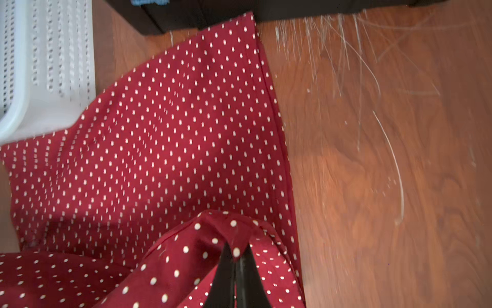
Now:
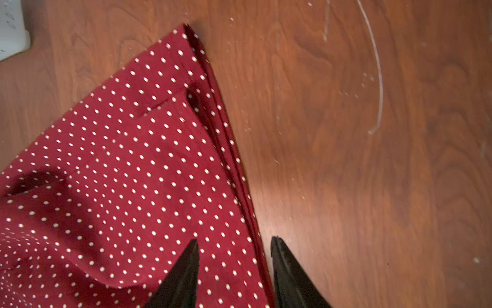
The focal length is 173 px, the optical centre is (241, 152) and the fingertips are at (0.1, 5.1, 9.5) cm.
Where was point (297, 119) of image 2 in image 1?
[338, 206]
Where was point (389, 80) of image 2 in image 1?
[407, 185]
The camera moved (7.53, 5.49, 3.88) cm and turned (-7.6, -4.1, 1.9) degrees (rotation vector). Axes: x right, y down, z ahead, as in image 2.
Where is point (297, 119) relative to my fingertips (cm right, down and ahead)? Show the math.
Same point in image 1: (338, 206)
Lens distortion: small, but non-square pixels can throw off triangulation
Depth by eye: about 15.1 cm
Right of the camera: about 4.9 cm
Down from the camera: about -2.7 cm
Offset = (right, down, depth) - fingertips = (4.9, -2.7, 15.1) - (0.1, 5.1, 9.5) = (4.8, -7.8, 5.6) cm
Between the fingers? no
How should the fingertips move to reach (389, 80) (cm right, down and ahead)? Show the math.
Same point in image 1: (407, 185)
Lens distortion: small, but non-square pixels can throw off triangulation
Depth by eye: about 13.5 cm
Right of the camera: about 11.6 cm
Down from the camera: about -5.3 cm
Offset = (right, down, depth) - fingertips = (11.6, -5.3, 13.5) - (0.1, 5.1, 9.5) = (11.5, -10.4, 4.0) cm
Between the fingers? no
